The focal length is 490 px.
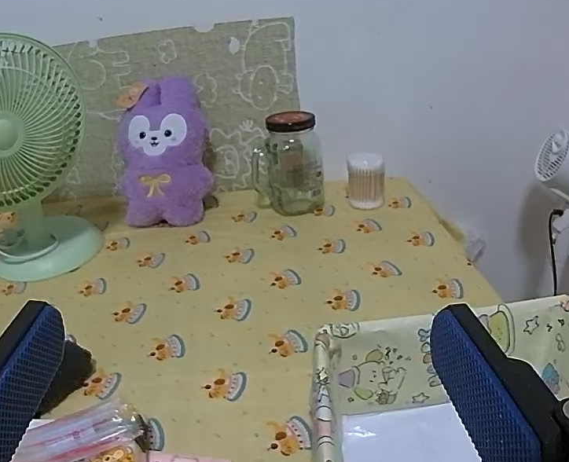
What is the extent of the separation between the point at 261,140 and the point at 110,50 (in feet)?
0.932

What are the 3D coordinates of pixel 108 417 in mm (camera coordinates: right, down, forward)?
(-119, 133, 305)

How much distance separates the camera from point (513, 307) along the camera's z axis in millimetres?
316

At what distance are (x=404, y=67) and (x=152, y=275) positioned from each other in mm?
505

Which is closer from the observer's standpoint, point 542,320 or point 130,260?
point 542,320

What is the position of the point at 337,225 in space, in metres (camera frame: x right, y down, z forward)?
(0.073, -0.006, 0.667)

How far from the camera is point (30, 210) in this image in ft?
1.963

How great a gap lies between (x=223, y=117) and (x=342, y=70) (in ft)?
0.671

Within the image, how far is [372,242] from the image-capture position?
2.033 ft

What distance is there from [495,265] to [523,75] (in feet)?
1.261

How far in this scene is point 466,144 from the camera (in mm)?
808

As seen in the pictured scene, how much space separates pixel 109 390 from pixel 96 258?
26.6 cm

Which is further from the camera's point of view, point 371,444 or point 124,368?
point 124,368

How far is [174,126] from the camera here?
0.674 meters

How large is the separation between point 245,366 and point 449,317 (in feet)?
1.133

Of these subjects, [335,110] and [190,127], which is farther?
[335,110]

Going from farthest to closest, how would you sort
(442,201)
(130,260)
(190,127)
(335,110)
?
(442,201) → (335,110) → (190,127) → (130,260)

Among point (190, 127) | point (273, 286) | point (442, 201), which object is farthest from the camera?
point (442, 201)

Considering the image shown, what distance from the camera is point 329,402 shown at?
262 mm

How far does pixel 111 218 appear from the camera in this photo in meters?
0.738

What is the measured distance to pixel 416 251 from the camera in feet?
1.926

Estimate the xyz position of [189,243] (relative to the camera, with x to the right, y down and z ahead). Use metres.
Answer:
(-0.129, 0.019, 0.653)

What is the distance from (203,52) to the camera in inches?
27.74
